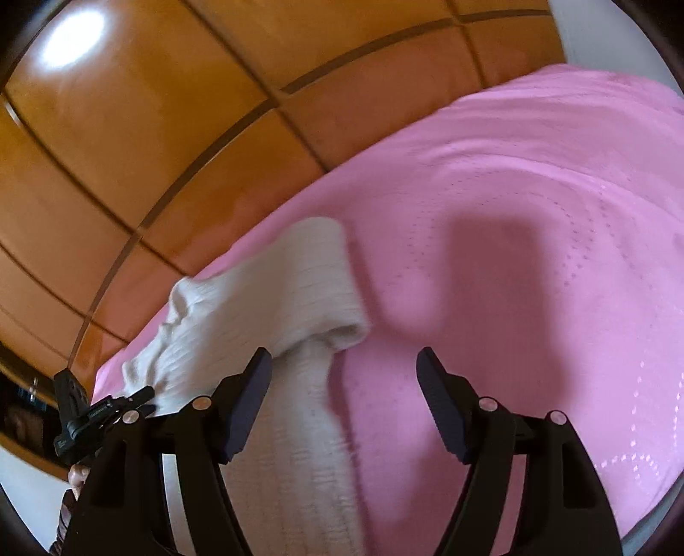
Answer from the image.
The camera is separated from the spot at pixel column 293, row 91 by 0.31 meters.
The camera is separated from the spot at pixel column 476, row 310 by 0.18 meters.
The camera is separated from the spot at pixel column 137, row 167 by 0.30 meters.
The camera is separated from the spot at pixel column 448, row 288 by 0.21 meters.
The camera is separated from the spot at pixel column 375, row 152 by 0.40 meters.
